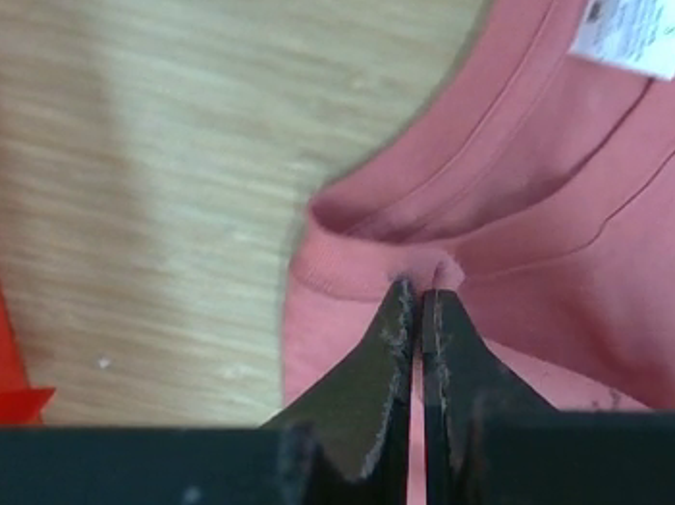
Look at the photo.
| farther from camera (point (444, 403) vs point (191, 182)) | Point (191, 182). |
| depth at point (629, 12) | 18.8 cm. |
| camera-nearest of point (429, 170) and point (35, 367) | Point (429, 170). |
